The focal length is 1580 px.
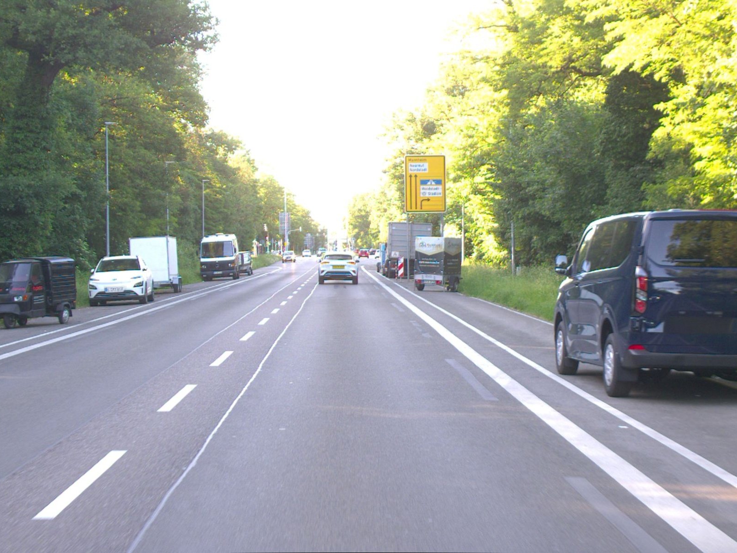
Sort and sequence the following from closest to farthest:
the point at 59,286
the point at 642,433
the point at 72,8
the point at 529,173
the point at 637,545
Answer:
the point at 637,545 → the point at 642,433 → the point at 59,286 → the point at 72,8 → the point at 529,173

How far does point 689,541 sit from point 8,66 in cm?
6717

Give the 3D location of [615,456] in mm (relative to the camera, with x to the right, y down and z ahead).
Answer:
(1898, 1372, 12140)

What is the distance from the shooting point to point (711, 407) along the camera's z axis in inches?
640

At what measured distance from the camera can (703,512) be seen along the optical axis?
9.61 meters

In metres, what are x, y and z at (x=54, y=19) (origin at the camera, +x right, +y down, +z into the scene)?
(-11.35, -9.22, 56.92)

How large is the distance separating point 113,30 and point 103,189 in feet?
70.4

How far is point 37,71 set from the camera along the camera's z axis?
71573mm

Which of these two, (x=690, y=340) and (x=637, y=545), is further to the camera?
(x=690, y=340)

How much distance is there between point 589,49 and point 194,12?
19.3m

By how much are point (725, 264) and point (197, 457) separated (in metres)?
6.54

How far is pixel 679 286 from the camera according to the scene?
15867mm

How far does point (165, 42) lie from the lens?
2482 inches

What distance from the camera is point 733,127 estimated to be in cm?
4042

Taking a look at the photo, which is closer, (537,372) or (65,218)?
(537,372)

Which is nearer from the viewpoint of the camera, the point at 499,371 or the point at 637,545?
the point at 637,545

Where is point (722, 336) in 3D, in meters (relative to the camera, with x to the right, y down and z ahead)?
(3.54, 0.60, 15.83)

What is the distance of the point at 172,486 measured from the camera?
10.4 meters

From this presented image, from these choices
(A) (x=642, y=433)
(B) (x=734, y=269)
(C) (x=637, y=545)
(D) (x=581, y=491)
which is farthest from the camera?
(B) (x=734, y=269)

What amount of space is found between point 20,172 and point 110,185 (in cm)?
1497

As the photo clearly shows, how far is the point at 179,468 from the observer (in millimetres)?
11059

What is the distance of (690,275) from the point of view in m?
15.9

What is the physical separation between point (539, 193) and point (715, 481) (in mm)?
64006
